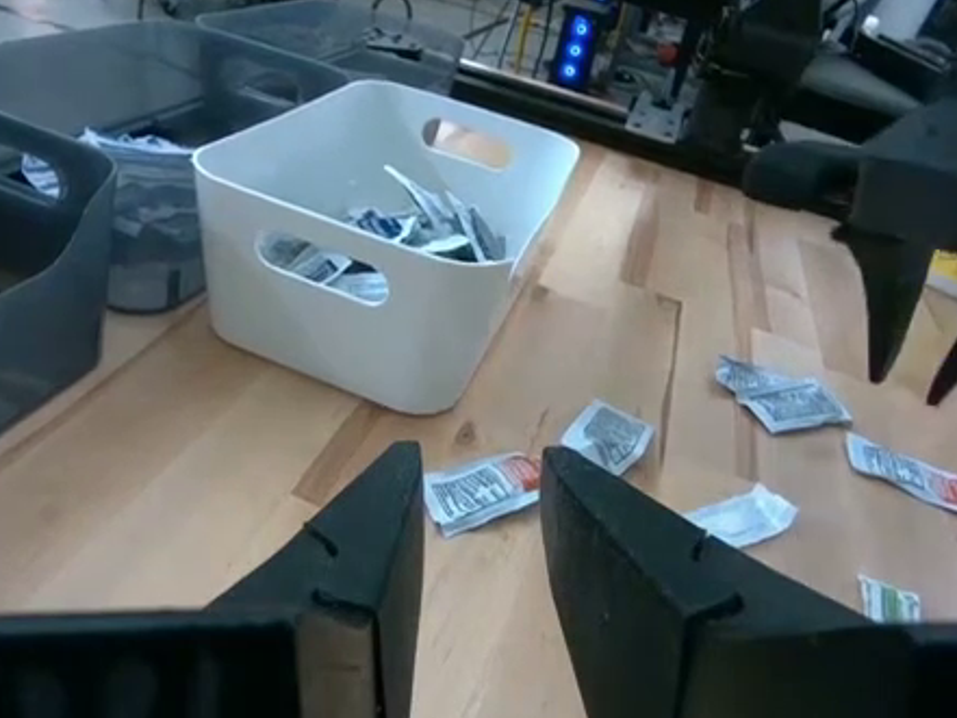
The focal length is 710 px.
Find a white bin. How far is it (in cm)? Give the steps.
Position in the image: (398, 348)
Edges: (197, 158), (514, 287)
Span in pixels = √((514 − 197)² + (287 − 158)²) = 342 px
Physical span ≈ 14.7 cm
Depth = focal length × physical span / span in pixels = 710 × 14.7 / 342 = 30.5 cm
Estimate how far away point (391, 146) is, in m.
0.436
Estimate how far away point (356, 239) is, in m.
0.265
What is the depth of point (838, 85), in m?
0.864
